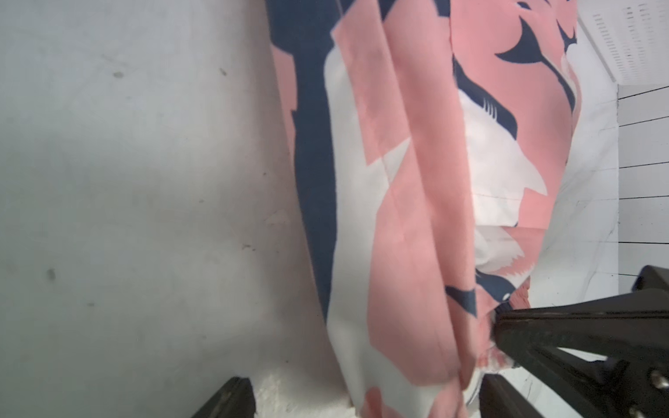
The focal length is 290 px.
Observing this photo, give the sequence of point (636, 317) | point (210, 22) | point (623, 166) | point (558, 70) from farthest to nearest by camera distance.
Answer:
point (623, 166) > point (558, 70) > point (636, 317) > point (210, 22)

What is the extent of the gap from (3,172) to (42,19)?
0.04 m

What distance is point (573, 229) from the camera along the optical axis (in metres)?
0.36

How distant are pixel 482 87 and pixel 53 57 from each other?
0.15 meters

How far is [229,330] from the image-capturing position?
0.10 meters

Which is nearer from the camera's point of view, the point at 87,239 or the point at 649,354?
the point at 87,239

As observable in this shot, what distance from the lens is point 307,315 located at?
11.4cm

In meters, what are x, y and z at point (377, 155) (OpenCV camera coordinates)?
(0.012, -0.013, 0.078)

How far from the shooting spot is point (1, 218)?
0.225ft

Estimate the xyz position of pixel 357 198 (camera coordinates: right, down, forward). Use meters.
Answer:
(0.006, -0.003, 0.080)

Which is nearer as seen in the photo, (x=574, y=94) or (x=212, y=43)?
(x=212, y=43)

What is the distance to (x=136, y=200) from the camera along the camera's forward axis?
0.08 meters

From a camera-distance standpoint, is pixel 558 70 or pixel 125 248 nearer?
pixel 125 248

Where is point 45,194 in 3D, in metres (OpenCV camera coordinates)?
(-0.068, -0.003, 0.073)

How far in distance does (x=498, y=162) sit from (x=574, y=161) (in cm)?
32.4

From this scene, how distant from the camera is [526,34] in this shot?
15.7cm

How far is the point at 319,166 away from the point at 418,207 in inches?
1.16

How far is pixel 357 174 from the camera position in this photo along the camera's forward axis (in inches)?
3.11

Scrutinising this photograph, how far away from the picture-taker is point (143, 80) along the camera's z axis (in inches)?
3.34

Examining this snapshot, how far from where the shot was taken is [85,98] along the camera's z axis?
7.8 cm

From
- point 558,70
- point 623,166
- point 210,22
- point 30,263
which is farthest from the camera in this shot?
point 623,166

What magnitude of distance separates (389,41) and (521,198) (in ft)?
0.36

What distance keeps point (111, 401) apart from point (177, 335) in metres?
0.02
